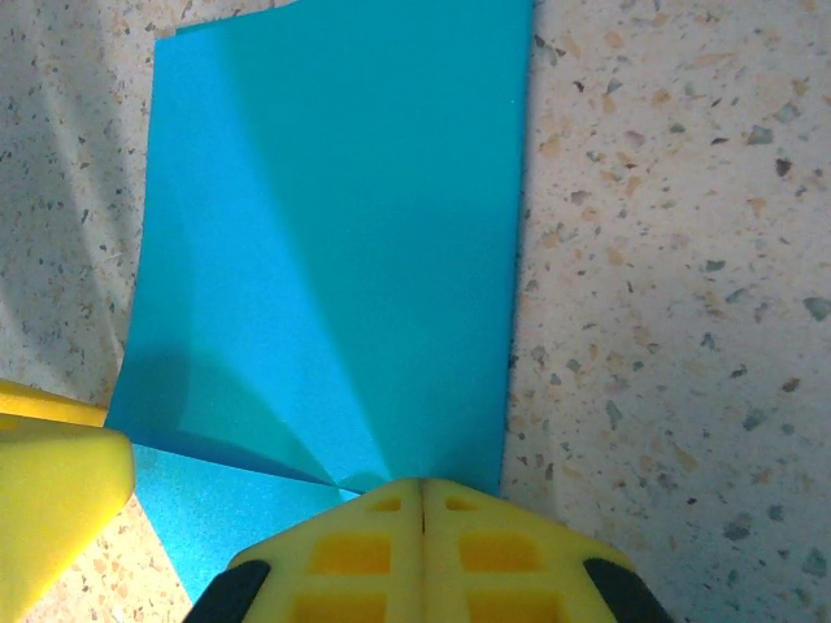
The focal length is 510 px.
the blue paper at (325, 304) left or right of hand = Left.
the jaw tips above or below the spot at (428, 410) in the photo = Below.
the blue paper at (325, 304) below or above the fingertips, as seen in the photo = Above.
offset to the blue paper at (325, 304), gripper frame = Left 2.1 cm, up 2.8 cm, forward 2.8 cm.
